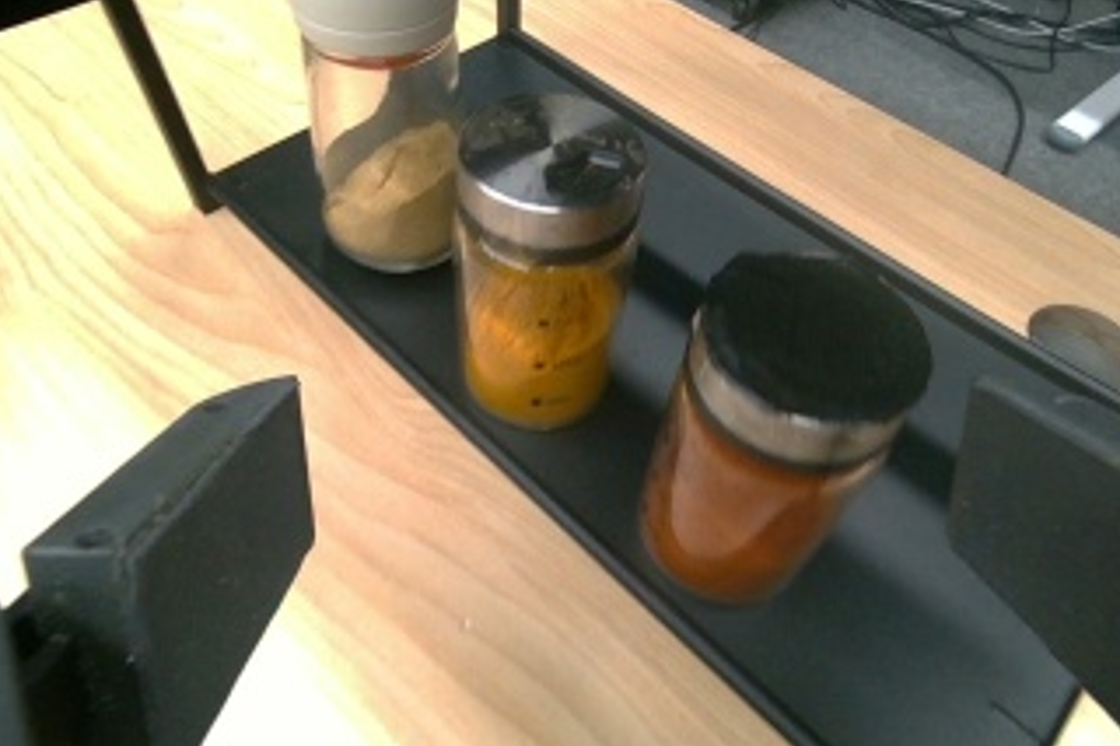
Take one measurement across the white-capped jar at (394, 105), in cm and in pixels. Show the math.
Real size ≈ 5.6 cm
Edge pixels: (309, 105), (453, 105)
Size in the image = 453 − 309 = 144 px
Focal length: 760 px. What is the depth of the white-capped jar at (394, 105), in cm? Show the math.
Distance = focal length × real size ÷ size in the image = 760 × 5.6 ÷ 144 = 29.6 cm
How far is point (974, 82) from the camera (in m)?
2.013
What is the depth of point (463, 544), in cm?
28.1
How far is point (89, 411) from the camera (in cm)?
30.8
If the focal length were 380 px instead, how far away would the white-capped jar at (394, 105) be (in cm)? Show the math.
Distance = focal length × real size ÷ size in the image = 380 × 5.6 ÷ 144 = 14.8 cm
